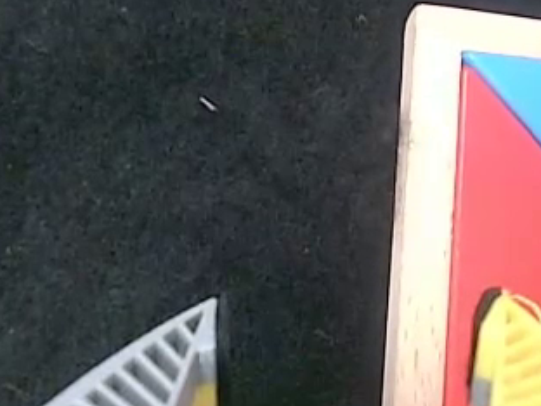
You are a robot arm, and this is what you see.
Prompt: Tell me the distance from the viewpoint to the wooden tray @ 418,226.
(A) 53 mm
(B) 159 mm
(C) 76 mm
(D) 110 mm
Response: B

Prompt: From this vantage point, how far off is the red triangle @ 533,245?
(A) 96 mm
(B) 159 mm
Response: B

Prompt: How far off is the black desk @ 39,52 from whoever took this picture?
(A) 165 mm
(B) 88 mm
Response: A

